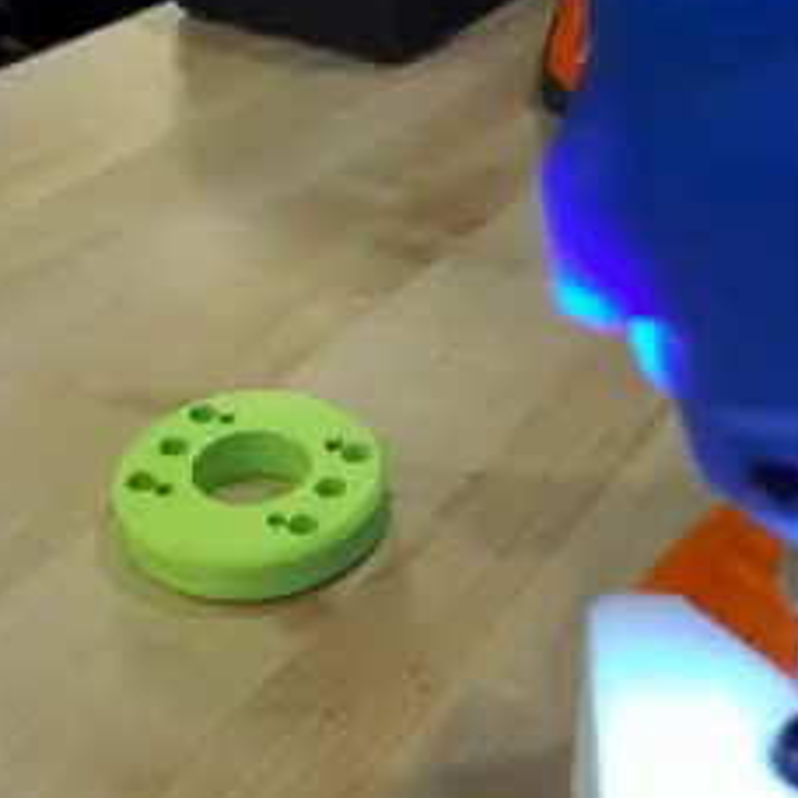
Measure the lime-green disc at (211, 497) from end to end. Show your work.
Physical size ≈ 8.5 cm
Opposite edges: (113, 497), (383, 497)
Size in pixels = 383 - 113 = 270 px
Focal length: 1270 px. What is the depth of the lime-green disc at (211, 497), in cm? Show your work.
Distance = focal length × physical size / size in pixels = 1270 × 8.5 / 270 = 40.0 cm
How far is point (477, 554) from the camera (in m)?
0.421
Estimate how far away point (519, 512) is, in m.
0.438
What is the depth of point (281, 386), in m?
0.488
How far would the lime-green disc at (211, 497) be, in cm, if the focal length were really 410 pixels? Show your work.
Distance = focal length × physical size / size in pixels = 410 × 8.5 / 270 = 12.9 cm
